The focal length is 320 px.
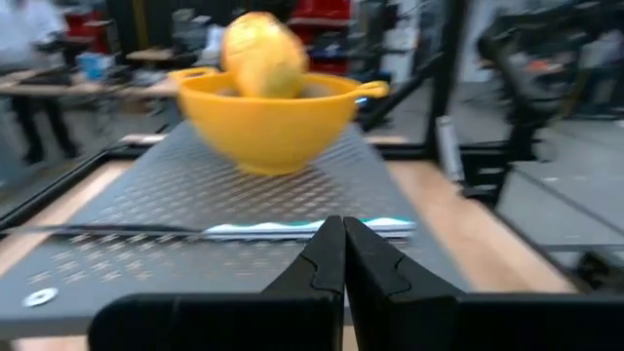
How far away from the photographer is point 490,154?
2.482ft

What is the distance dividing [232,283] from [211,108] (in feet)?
0.372

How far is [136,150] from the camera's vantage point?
694 mm

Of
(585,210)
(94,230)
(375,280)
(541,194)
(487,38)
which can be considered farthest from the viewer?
(541,194)

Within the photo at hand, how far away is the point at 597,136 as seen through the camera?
410.4cm

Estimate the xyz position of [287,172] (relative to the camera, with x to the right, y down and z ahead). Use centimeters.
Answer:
(-2.3, -0.5, 26.9)

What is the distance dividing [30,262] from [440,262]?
212 mm

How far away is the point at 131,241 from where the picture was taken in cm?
17.8

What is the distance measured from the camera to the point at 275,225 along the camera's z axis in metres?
0.187

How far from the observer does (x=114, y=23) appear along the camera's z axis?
4107 mm

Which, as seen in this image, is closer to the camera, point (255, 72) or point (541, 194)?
point (255, 72)

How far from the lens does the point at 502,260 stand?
41.7 cm

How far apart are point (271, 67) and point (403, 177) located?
0.503 metres

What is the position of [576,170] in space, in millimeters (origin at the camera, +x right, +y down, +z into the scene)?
(2508, -81, 2989)

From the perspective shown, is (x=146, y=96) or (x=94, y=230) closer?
(x=94, y=230)

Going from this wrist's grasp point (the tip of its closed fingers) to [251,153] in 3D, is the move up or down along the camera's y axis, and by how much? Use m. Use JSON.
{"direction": "up", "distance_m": 0.037}

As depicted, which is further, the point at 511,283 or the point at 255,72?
the point at 511,283

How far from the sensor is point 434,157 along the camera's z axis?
739 mm

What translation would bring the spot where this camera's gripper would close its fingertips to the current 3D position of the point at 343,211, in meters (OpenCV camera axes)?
(0.010, 0.003, 0.108)

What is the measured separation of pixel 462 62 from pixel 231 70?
1.934 feet

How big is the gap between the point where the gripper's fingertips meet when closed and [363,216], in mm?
105

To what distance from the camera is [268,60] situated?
0.202m

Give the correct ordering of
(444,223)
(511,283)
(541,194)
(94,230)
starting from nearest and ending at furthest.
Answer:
(94,230) → (511,283) → (444,223) → (541,194)

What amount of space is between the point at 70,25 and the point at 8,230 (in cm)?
478.9

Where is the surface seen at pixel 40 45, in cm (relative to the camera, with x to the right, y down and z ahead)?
(-185.7, -90.2, 211.8)

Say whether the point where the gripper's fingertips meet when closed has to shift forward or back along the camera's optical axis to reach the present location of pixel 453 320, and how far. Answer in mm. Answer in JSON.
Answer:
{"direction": "back", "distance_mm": 73}

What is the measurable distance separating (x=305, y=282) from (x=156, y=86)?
2.142m
